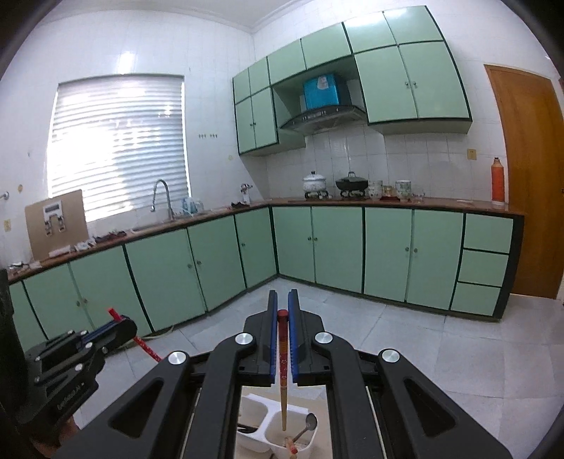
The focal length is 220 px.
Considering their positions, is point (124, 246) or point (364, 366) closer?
point (364, 366)

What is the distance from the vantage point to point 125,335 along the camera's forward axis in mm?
126

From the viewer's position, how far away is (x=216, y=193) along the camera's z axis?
2.198m

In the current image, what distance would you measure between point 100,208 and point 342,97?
2.342 metres

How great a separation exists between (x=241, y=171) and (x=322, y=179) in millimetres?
1000

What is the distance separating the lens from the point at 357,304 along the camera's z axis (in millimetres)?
1579

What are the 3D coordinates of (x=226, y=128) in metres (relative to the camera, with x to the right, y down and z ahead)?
(-0.631, -1.279, 2.182)

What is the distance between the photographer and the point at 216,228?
64.48 inches

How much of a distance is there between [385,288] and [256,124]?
1983 millimetres

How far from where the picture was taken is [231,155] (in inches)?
90.00

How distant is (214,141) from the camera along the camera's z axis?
6.868 ft

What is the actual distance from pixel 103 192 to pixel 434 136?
283.8 centimetres

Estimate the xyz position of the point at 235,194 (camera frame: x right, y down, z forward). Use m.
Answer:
(-0.527, -0.523, 2.384)

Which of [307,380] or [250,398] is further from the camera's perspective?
[250,398]

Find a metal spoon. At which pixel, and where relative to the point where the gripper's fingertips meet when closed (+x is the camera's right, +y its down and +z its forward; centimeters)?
(307, 425), offset (3.6, 23.5, 10.0)

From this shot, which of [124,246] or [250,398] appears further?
[124,246]

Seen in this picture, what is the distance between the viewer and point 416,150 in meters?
1.485

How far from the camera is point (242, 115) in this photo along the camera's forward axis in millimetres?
2132

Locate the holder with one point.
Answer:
(257, 437)
